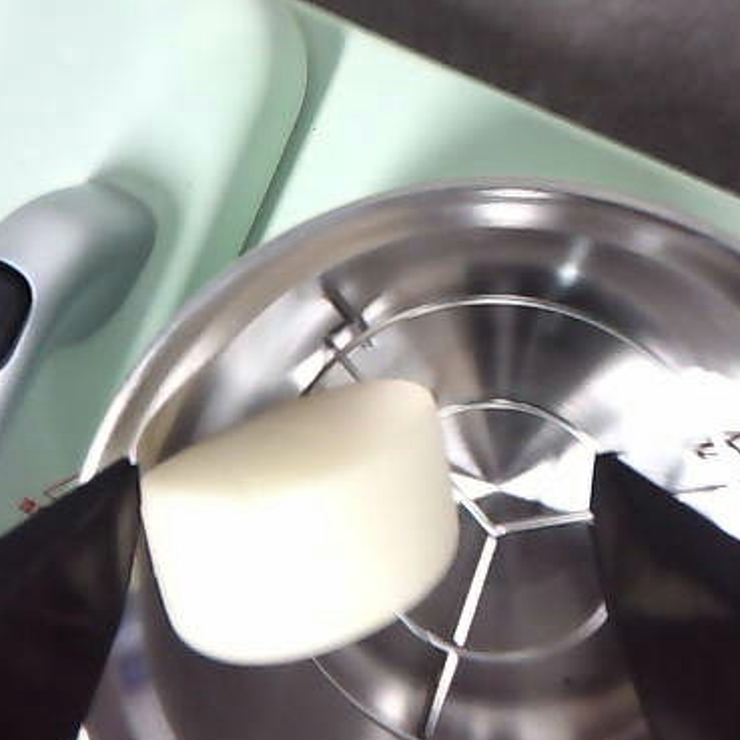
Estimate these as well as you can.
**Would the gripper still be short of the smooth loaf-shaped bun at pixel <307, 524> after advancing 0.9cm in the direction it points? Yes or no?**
yes

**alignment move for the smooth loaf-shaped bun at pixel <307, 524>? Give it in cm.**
1.0 left; 2.3 down

